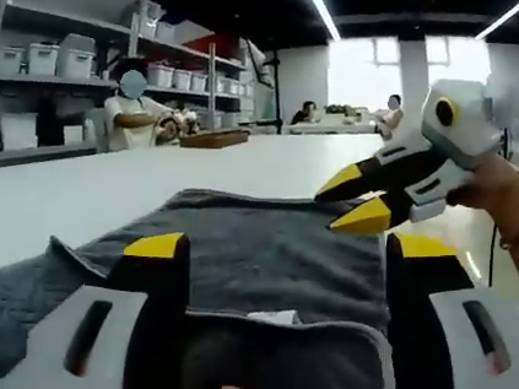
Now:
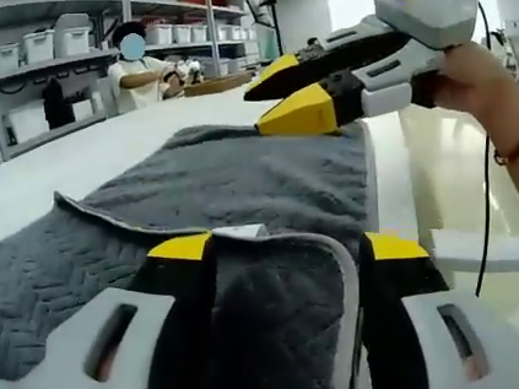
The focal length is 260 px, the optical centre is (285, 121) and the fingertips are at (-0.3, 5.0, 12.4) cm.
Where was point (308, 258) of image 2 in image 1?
[347, 343]
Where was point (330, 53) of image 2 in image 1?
[386, 168]
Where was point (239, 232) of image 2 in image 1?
[276, 319]
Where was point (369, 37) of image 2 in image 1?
[416, 153]
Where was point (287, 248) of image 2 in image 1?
[327, 335]
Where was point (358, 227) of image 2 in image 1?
[384, 312]
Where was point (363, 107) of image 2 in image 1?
[410, 217]
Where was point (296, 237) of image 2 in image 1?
[334, 325]
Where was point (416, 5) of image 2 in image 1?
[458, 135]
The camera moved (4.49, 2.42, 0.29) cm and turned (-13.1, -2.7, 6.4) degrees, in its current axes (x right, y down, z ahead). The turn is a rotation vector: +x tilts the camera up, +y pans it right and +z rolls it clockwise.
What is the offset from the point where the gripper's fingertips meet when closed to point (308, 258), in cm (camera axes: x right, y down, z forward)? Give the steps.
Same point in image 1: (347, 343)
Lens distortion: too large to triangulate
Depth ≈ 13.8 cm
Right of the camera ≈ 1.3 cm
Down from the camera ≈ 8.1 cm
Offset = (right, down, depth) - fingertips = (1.3, 8.1, 13.8) - (-0.3, 5.0, 12.4) = (1.6, 3.1, 1.4) cm
Would closing now pinch that exact spot? no
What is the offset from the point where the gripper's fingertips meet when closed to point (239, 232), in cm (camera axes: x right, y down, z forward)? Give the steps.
Same point in image 1: (276, 319)
Lens distortion: too large to triangulate
Depth ≈ 15.9 cm
Right of the camera ≈ -3.0 cm
Down from the camera ≈ 7.3 cm
Offset = (right, down, depth) - fingertips = (-3.0, 7.3, 15.9) - (-0.3, 5.0, 12.4) = (-2.7, 2.3, 3.5) cm
Would closing now pinch that exact spot? no
